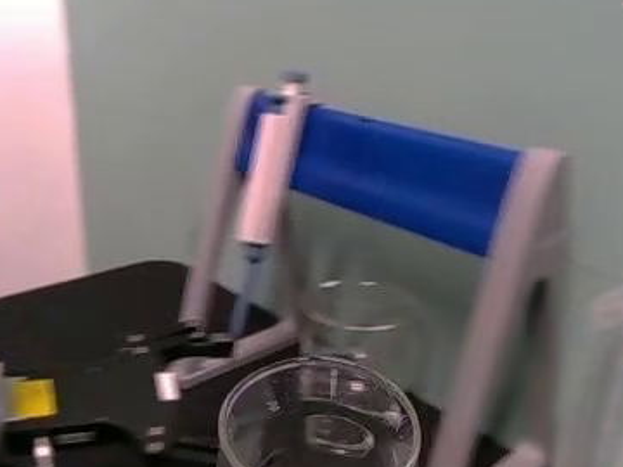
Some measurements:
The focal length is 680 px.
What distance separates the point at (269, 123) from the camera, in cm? 52.5cm
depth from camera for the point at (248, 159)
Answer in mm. 567mm
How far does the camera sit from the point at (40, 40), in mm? 994mm
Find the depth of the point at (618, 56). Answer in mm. 450mm
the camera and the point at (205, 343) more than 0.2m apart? Yes
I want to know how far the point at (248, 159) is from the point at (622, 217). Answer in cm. 28.5cm
